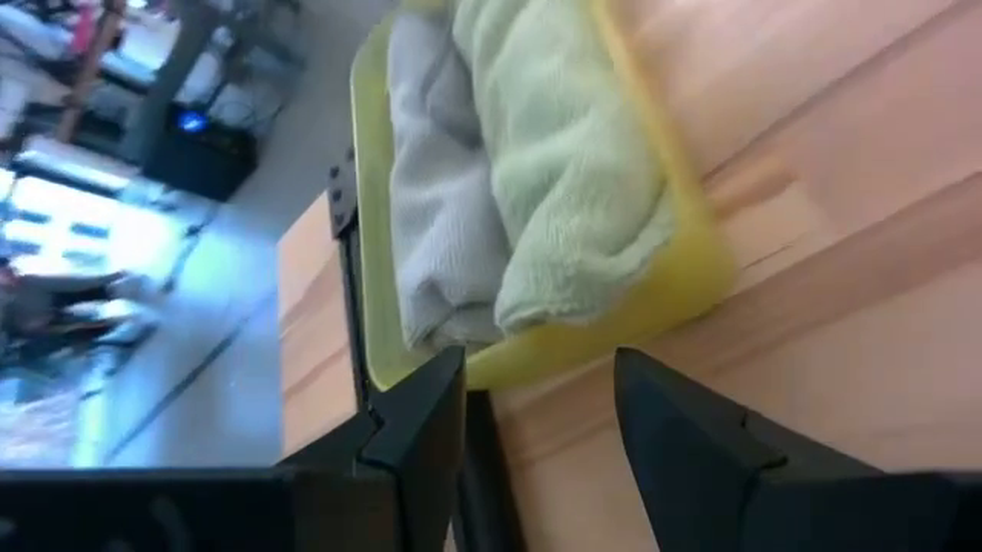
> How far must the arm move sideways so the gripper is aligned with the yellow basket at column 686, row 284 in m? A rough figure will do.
Right 0.05 m.
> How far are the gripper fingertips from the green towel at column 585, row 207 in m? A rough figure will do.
Approx. 0.05 m.
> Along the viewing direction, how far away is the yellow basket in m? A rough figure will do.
Approx. 0.15 m.
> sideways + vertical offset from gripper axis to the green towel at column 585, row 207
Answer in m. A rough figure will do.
Right 0.01 m, up 0.03 m.
